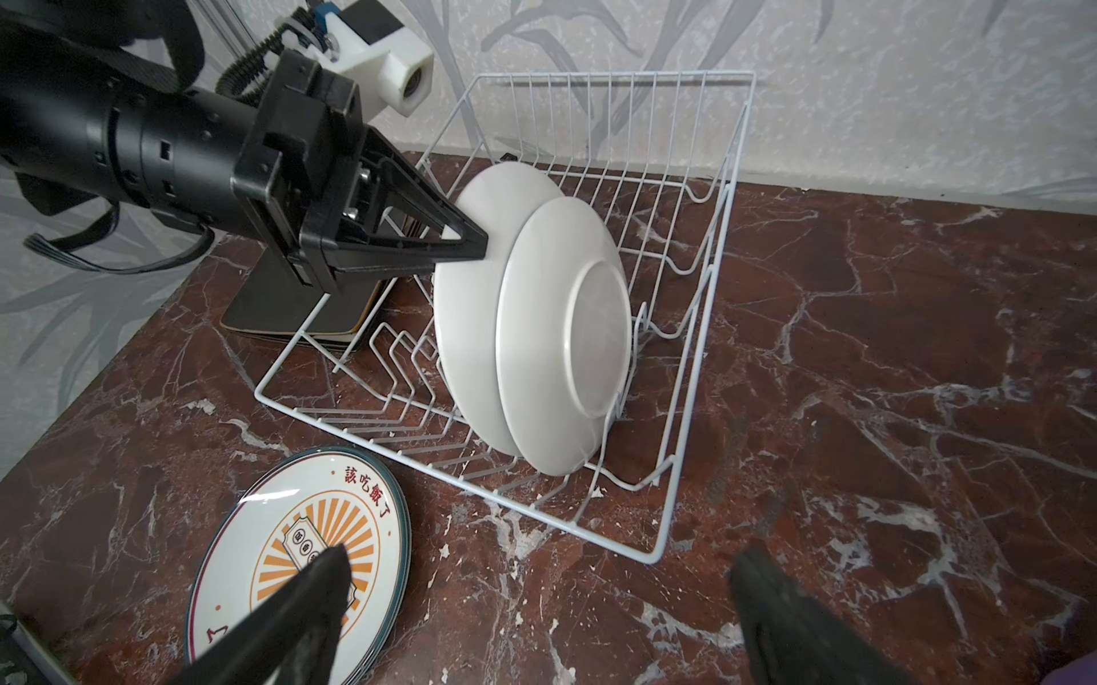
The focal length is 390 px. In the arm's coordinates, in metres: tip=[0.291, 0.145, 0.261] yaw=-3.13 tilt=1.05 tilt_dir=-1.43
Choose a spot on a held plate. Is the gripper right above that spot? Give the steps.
Held plate: pixel (469, 331)
Spot straight below the gripper: (598, 594)
Gap right in the picture: about -0.052 m
Gap up in the picture: about 0.120 m
Picture right, in the arm's axes = (cos(yaw), sin(yaw)) = (cos(-3.13), sin(-3.13)) = (-1.000, -0.012)
Picture up, in the arm's axes = (-sin(yaw), cos(yaw)) = (0.012, -1.000)
Move = gap right * picture right + gap up * picture up = -0.052 * (-1.000, -0.012) + 0.120 * (0.012, -1.000) = (0.053, -0.119) m
Goal = tip + move = (0.291, 0.145) + (0.053, -0.119) = (0.344, 0.026) m
Length of the move = sqrt(0.053^2 + (-0.119)^2) = 0.130 m
Lined up (within 0.02 m)? 0.130 >= 0.02, so no
